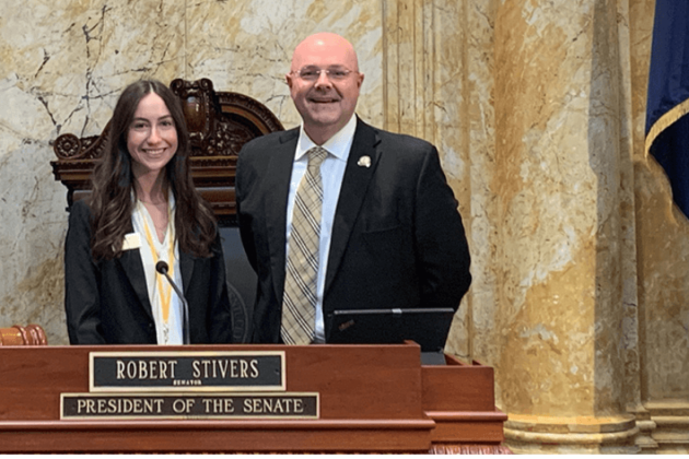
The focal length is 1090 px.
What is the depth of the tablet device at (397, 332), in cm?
207.0
